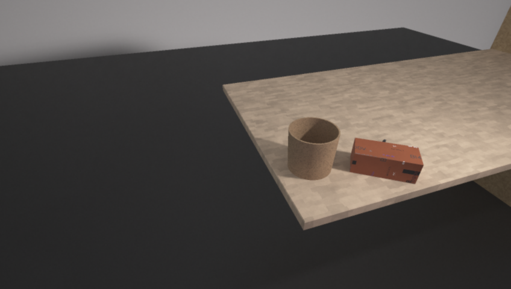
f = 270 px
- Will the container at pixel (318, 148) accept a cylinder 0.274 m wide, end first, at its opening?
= Nope
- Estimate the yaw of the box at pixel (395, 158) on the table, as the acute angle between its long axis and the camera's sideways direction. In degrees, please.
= 17
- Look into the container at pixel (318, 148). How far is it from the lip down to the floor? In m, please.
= 0.115
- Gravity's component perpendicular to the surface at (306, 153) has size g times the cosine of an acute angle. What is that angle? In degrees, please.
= 88
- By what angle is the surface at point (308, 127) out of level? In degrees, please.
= 88
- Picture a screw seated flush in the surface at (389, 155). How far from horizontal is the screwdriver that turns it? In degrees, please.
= 90
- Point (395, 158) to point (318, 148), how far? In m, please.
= 0.214
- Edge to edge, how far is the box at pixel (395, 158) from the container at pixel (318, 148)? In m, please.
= 0.048
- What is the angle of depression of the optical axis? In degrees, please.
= 35
